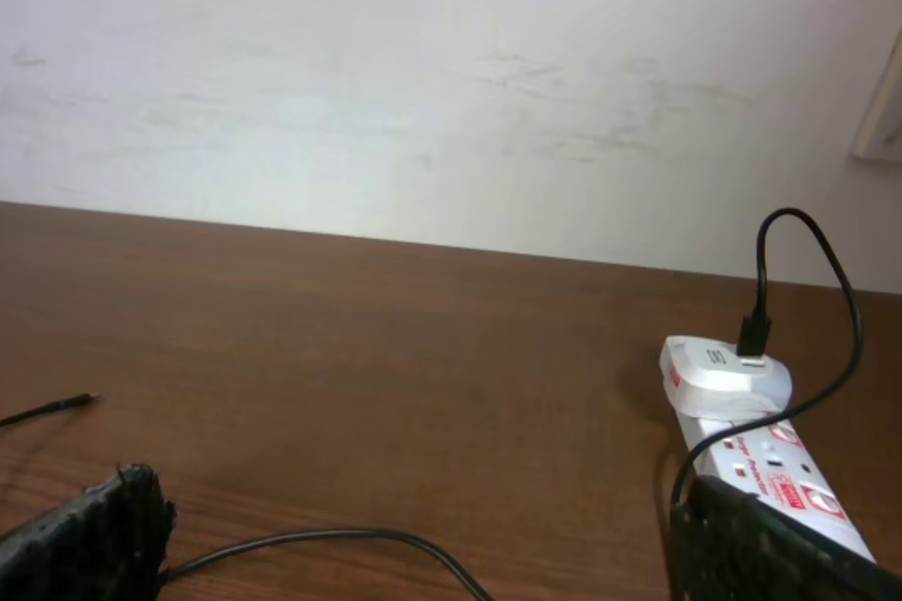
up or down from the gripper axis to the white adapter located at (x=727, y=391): Down.
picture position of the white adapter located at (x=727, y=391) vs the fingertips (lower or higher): Higher.
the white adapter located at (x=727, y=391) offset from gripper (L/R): Right: 18.3 cm.
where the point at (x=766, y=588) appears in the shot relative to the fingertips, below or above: Below.
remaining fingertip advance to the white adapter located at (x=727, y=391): 20.7 cm.
